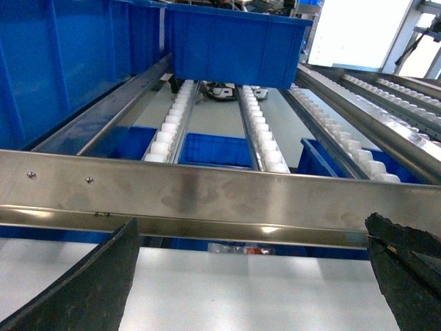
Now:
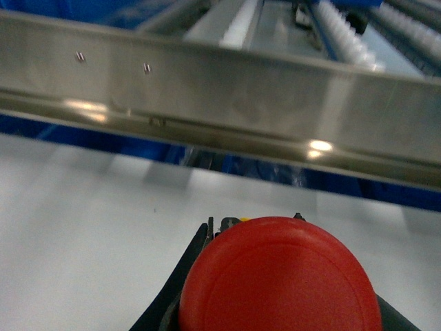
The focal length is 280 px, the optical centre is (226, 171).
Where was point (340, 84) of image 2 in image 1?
[238, 182]
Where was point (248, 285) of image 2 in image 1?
moved
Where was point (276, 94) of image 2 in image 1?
[194, 191]
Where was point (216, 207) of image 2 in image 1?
[160, 281]
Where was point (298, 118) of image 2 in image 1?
[213, 206]
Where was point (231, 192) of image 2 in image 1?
[174, 265]
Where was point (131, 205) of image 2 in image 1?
hidden
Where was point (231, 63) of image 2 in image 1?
[156, 173]
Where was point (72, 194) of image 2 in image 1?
[18, 288]
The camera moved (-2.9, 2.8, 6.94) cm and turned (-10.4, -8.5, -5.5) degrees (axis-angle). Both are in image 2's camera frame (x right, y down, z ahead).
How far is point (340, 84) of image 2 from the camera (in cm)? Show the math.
Same point in image 1: (238, 182)
Lens distortion: small
Corrected for the turn = (238, 182) rotated by (10.4, 8.5, 5.5) degrees = (282, 134)
Parallax in x = 282 - 340 = -58 px
Pixels from centre = 282 - 226 = 56 px
Depth = (focal length * move right - pixels from centre * move ahead) / parallax = (280 * (-2.9) - 56 * 6.94) / (-58) = (-812 - 388.64) / (-58) = -1200.64 / (-58) = 20.7 cm
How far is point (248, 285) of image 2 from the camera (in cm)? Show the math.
Same point in image 1: it moved, so can't triangulate
Depth by eye ~ 6.0 cm
